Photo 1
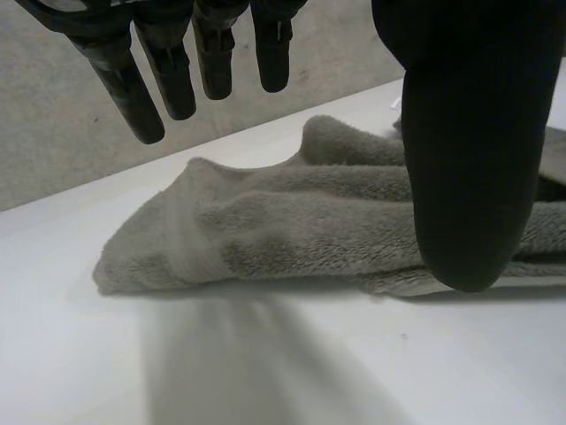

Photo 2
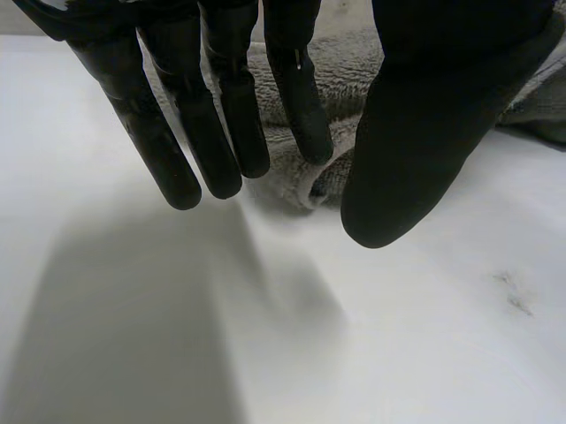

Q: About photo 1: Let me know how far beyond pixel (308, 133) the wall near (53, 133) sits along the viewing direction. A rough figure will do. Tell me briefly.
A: From the camera, the wall near (53, 133) is more distant than pixel (308, 133) by 20 centimeters.
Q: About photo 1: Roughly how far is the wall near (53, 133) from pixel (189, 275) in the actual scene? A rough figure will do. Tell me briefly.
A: The distance from the wall near (53, 133) to pixel (189, 275) is 50 centimeters.
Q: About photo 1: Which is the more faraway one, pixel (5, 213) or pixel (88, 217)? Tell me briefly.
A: Of the two, pixel (5, 213) and pixel (88, 217), the farther is pixel (5, 213).
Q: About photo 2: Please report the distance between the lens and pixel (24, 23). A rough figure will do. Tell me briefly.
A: Pixel (24, 23) has a depth from the camera of 56 centimeters.
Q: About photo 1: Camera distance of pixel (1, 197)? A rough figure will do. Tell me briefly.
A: From where the picture was taken, pixel (1, 197) is about 59 centimeters away.
